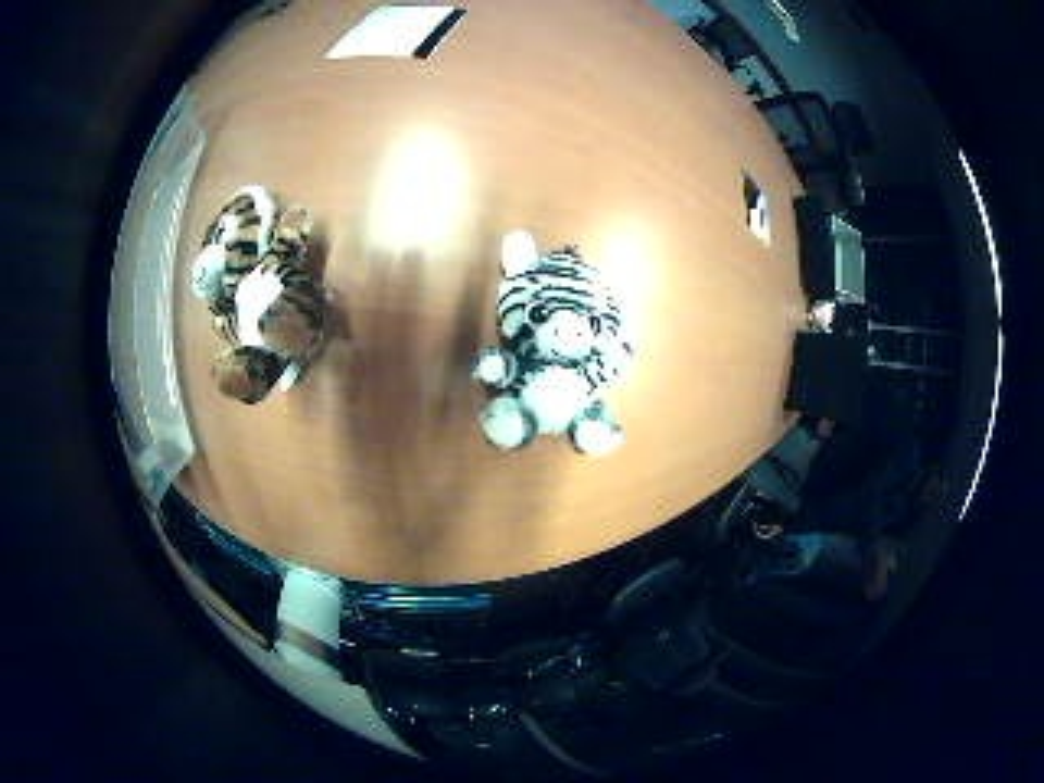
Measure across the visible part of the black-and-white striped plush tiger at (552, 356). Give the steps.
Actual size ≈ 14.5 cm
Edge pixels: (544, 433), (565, 248)
Size in the image = sqrt((565 - 544)^2 + (433 - 248)^2) = 186 px
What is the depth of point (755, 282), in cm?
43.4
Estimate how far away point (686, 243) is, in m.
0.32
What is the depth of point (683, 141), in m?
0.32
